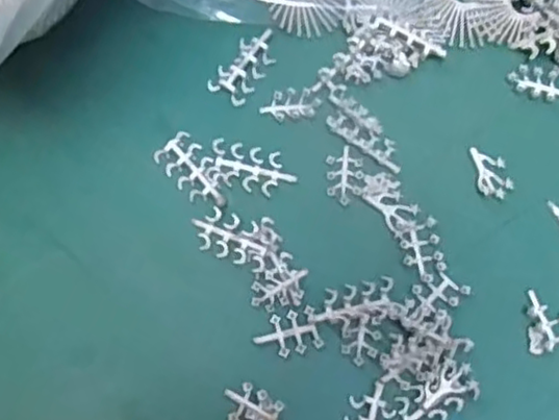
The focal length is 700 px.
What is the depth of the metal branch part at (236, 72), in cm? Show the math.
Endpoints: (270, 29), (225, 94)
Real size ≈ 3.8 cm
Size in pixels = √((270 - 225)² + (94 - 29)²) = 79 px
Depth = focal length · real size / size in pixels = 700 · 3.8 / 79 = 33.7 cm
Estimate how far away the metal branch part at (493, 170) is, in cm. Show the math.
Endpoints: (476, 147), (487, 198)
Real size ≈ 2.5 cm
Size in pixels = √((487 - 476)² + (198 - 147)²) = 52 px
Depth = focal length · real size / size in pixels = 700 · 2.5 / 52 = 33.7 cm
